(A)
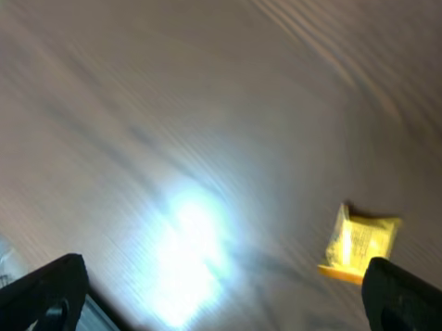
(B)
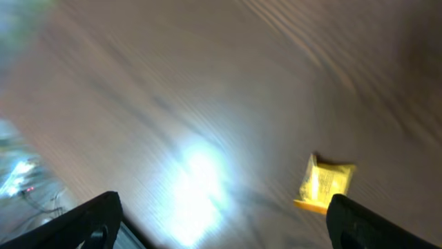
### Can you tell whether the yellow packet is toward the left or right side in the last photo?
Right.

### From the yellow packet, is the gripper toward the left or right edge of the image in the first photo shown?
Left.

